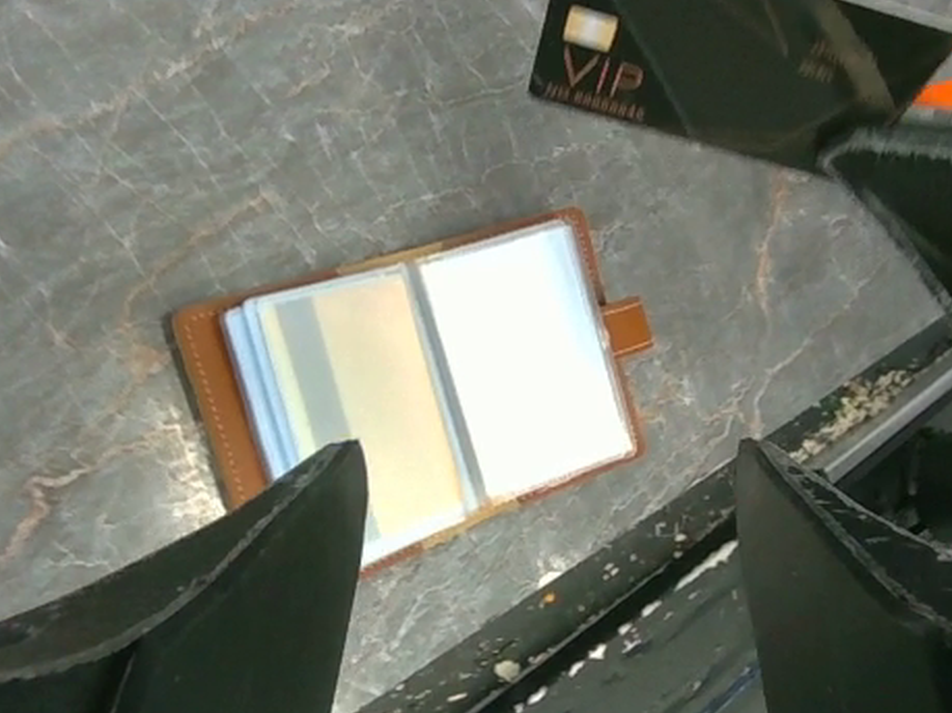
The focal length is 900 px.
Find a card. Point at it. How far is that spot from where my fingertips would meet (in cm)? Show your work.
Where the fingertips would meet: at (549, 465), depth ≈ 14.9 cm
Card: at (720, 54), depth ≈ 20.0 cm
Forward = object depth - fingertip depth = 20.0 - 14.9 = 5.1 cm
Right of the fingertips ≈ 3.7 cm
Down from the fingertips ≈ -8.5 cm
Distance = sqrt(forward^2 + right^2 + down^2) = sqrt(5.1^2 + 3.7^2 + (-8.5)^2) = 10.6 cm
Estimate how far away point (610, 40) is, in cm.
20.1
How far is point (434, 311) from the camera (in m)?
0.325
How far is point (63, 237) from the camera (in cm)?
26.3
